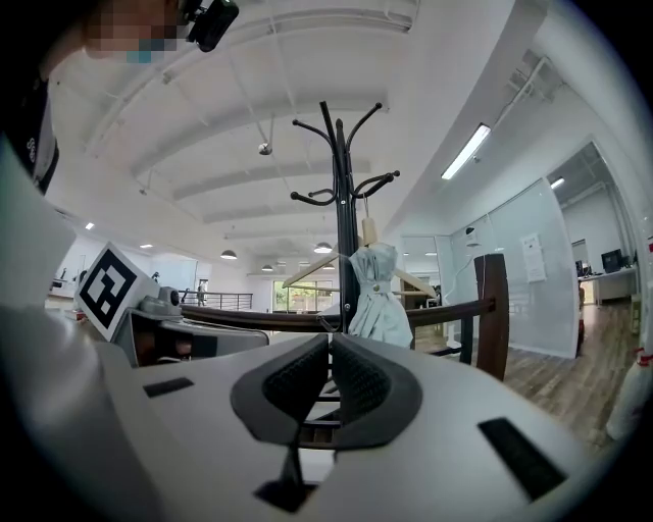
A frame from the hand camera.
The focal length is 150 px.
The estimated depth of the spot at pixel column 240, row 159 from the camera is eight feet.
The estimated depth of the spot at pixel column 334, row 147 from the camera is one foot.
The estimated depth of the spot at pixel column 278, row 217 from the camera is fourteen feet.
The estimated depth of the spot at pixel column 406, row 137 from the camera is five feet.
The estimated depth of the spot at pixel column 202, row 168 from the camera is eight feet.
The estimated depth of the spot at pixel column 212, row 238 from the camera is fifteen feet.
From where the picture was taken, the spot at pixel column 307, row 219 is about fifteen feet away.
